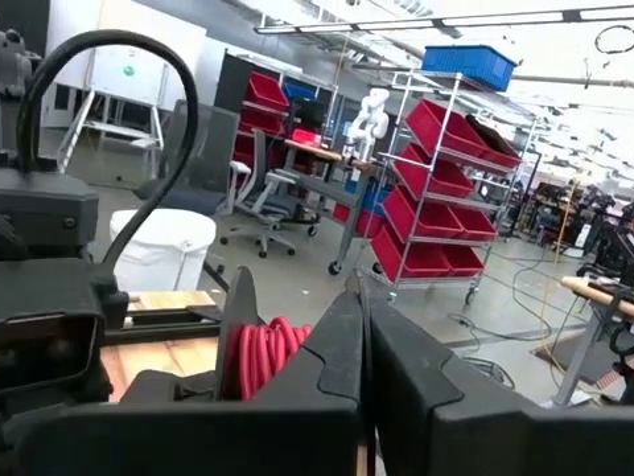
(1) Point x=115, y=74 and point x=118, y=65: distance, in feet? Just the number.
Solution: 0.3
(2) Farther one, point x=498, y=343 or point x=115, y=74?
Solution: point x=115, y=74
(3) the depth at point x=118, y=65, in feet? Just the number.
Solution: 13.2
(4) How much distance separates the camera from point x=608, y=384, in feet? Just the number.
Solution: 8.7
